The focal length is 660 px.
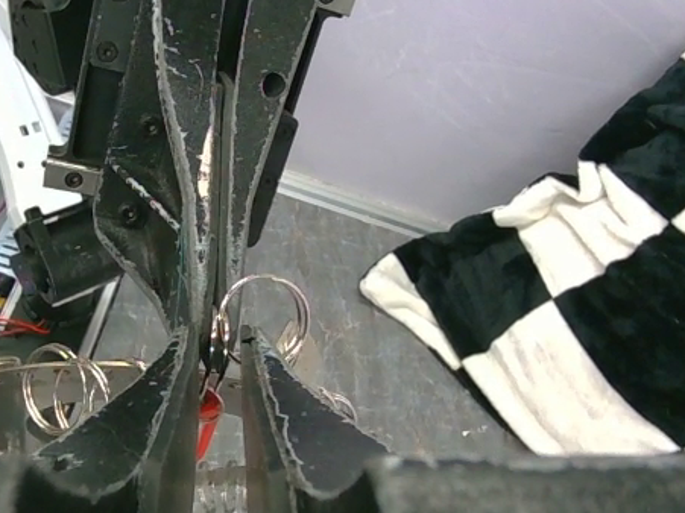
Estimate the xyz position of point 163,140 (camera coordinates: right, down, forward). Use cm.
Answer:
(-5.6, -3.6, 19.9)

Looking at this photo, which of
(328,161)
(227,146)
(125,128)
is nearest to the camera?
(227,146)

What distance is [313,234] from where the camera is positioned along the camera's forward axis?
2.492 feet

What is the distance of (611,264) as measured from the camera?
2.035ft

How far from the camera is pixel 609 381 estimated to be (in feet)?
2.028

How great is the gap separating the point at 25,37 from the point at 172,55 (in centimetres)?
18.7

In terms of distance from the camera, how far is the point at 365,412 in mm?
658

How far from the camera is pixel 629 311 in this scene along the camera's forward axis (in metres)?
0.609

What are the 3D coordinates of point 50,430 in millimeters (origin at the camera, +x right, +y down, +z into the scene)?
(-240, 144, 508)

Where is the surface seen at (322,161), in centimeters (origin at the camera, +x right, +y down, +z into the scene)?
(-2.8, -12.0, 84.5)

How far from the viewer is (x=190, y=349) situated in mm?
125

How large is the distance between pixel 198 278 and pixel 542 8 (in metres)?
0.612

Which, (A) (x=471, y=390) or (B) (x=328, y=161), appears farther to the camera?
(B) (x=328, y=161)

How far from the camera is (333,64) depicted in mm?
740

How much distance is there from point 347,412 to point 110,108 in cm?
49.3

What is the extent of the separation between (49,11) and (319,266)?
0.479m

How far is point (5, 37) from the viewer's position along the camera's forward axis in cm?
45.6

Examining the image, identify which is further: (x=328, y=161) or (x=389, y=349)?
(x=328, y=161)

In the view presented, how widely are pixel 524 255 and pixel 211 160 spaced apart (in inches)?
22.12

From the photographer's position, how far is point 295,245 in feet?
2.434

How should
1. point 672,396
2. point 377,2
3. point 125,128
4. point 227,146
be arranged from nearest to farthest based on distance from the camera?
point 227,146 → point 125,128 → point 672,396 → point 377,2

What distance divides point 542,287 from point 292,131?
50.3 cm

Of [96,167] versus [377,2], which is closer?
[96,167]
